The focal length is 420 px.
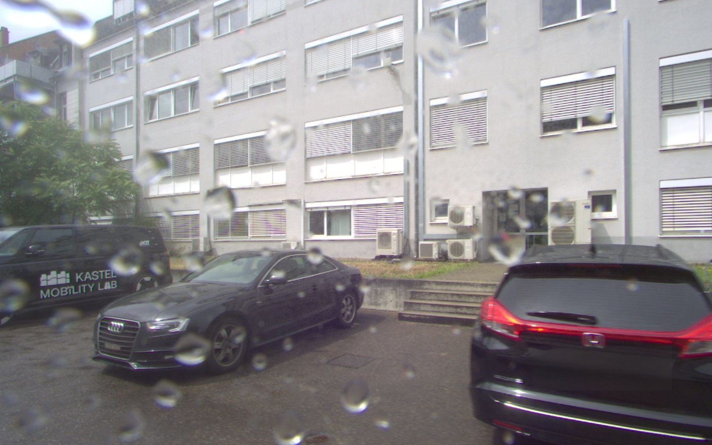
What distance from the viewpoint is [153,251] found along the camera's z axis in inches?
410

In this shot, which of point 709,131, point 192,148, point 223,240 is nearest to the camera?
point 709,131

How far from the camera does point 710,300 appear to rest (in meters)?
2.39

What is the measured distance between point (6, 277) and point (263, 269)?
5567 millimetres

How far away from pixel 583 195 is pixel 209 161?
15562 millimetres

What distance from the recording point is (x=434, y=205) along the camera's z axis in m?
14.2

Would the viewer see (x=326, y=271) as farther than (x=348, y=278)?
No

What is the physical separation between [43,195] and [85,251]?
10271mm

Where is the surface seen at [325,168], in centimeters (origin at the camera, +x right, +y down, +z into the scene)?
(-118, -202, 1648)

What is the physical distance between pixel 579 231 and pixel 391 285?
6.00 m

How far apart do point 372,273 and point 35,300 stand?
689 centimetres

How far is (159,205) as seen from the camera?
21.4 meters

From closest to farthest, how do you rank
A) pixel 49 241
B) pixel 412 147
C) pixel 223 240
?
pixel 49 241 → pixel 412 147 → pixel 223 240

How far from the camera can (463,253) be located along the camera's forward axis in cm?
1299

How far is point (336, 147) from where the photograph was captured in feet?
53.1

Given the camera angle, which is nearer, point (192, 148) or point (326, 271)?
point (326, 271)

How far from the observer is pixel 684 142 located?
10.9 meters

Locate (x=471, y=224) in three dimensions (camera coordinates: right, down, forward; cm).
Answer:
(356, 5, 1287)

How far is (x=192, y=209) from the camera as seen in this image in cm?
2021

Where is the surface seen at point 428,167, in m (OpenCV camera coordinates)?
(2.45, -1.76, 14.15)

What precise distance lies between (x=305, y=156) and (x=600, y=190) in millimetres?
10348

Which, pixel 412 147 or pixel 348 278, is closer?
pixel 348 278

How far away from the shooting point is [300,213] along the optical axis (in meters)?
16.9
